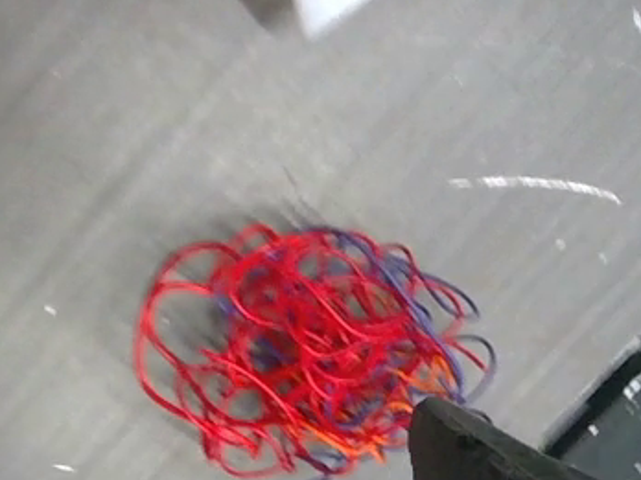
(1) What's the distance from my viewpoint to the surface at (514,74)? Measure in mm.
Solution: Somewhere near 338 mm.
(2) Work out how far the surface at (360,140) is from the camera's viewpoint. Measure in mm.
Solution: 323 mm, roughly.
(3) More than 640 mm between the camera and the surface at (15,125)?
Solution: no
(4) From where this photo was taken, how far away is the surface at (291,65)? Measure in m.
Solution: Somewhere near 0.307 m.
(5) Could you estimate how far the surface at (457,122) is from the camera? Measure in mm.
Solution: About 335 mm from the camera.
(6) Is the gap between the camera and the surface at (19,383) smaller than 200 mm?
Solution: no
